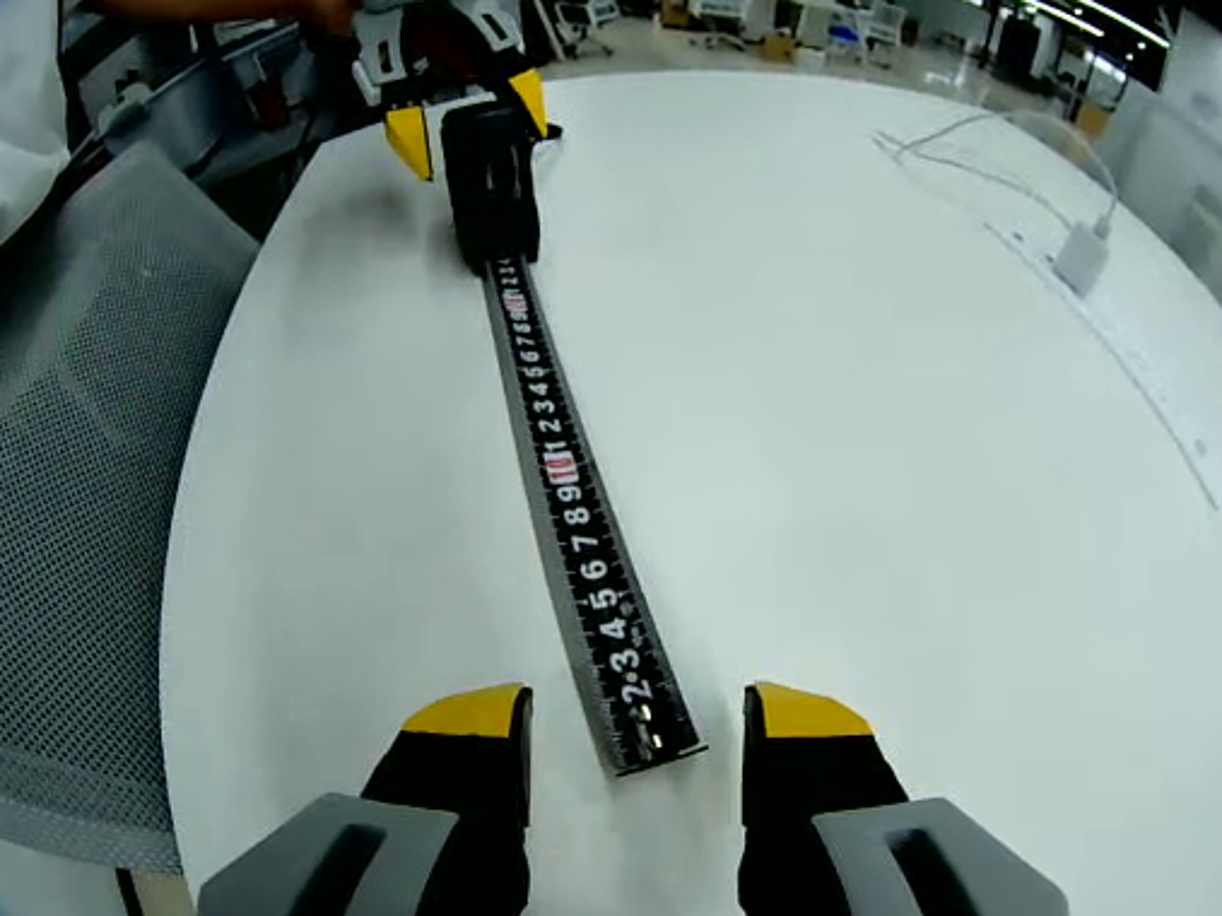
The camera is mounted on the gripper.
Q: Quick check: the tape measure wider than 0.53 inches? Answer yes or no.
A: Yes
Q: Estimate the camera's range to the tape measure.
A: 5.4 inches
